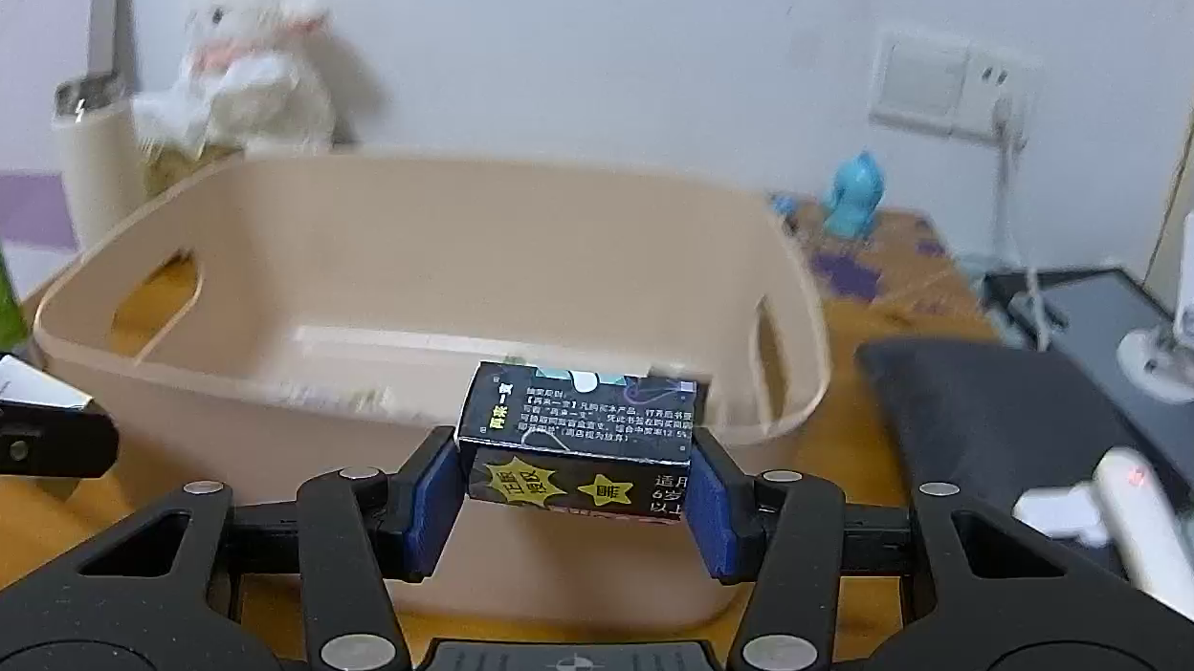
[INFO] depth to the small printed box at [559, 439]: 13cm.
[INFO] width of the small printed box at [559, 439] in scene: 3cm.
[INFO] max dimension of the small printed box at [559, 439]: 4cm.
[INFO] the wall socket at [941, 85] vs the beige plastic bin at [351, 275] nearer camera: The beige plastic bin.
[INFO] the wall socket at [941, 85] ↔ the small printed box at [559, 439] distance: 60cm.
